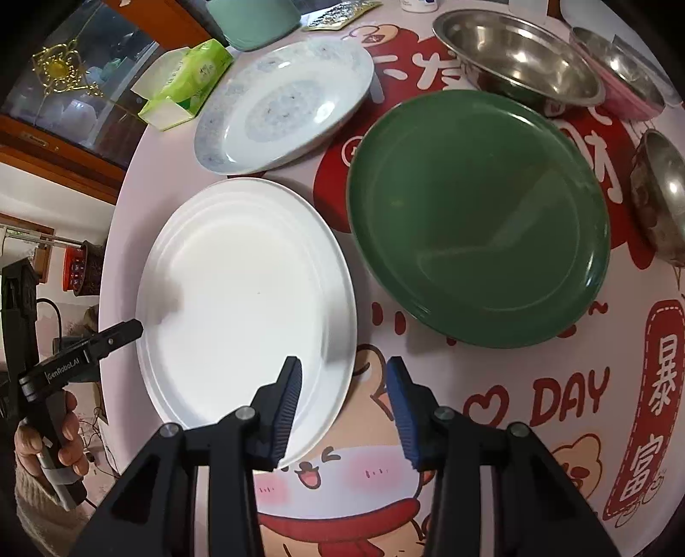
What is the distance between the camera and the green plate at (x=475, y=214)?
Options: 6 inches | 9 inches
Answer: 6 inches
What is the distance between the camera and the blue-patterned plate at (x=283, y=107)?
Options: 8 inches | 4 inches
Answer: 8 inches
What is the distance between the camera and the white plate at (x=244, y=296)?
Options: 7 inches | 4 inches | 12 inches
Answer: 7 inches
What is the distance between the camera and the surface at (x=190, y=139)?
Options: 41 inches | 5 inches | 9 inches | 20 inches
Answer: 9 inches
What is the distance between the camera and the surface at (x=192, y=232)?
Options: 21 inches | 8 inches | 13 inches
Answer: 8 inches
What is the distance between the camera and the surface at (x=237, y=357)?
Options: 1 inch | 2 inches | 7 inches | 4 inches
Answer: 7 inches
Taking 10 inches as the threshold, is the surface at (x=424, y=313) beyond it from the camera?
Options: No | Yes
Answer: No
Checking: how far is the surface at (x=421, y=220) from my camera right now?
Options: 10 inches | 19 inches | 6 inches
Answer: 6 inches
